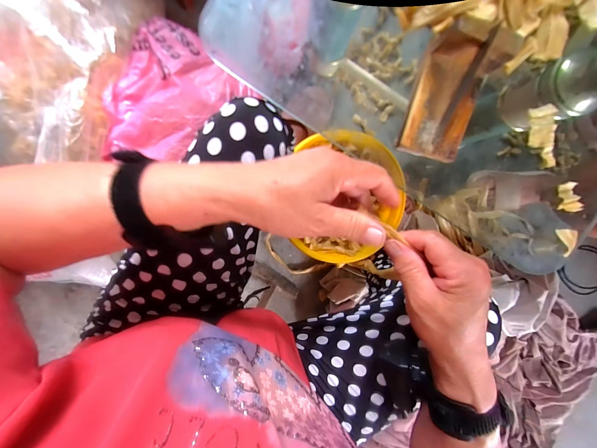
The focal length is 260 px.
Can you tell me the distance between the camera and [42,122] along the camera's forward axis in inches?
19.90

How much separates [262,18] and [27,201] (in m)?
0.249

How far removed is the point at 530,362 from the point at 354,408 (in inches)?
29.36

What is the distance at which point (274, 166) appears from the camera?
181 mm

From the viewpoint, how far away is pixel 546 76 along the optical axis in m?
0.342

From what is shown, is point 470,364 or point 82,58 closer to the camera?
point 470,364

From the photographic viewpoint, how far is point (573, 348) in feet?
2.373

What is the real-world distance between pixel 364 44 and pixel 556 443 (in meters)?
1.236

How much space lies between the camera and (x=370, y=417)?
31.8 centimetres

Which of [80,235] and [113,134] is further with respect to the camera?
[113,134]

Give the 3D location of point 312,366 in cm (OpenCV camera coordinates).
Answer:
(1.9, 19.6, 35.7)

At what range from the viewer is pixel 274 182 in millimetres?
174

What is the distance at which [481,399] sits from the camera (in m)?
0.203

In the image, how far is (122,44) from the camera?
524mm

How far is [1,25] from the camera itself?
441 mm

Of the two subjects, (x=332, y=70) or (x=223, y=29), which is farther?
(x=332, y=70)

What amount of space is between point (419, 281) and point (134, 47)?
0.680m

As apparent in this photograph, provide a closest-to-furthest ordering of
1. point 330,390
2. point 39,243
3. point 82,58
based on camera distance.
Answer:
1. point 39,243
2. point 330,390
3. point 82,58

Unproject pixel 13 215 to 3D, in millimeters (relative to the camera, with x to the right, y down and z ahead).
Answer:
(-177, -5, 161)

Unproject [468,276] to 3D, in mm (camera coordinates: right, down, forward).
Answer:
(126, 39, 192)

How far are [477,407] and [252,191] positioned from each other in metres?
0.238

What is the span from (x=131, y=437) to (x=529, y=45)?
45.8cm

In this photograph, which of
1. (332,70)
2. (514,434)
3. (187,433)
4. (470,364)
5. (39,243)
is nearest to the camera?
(187,433)
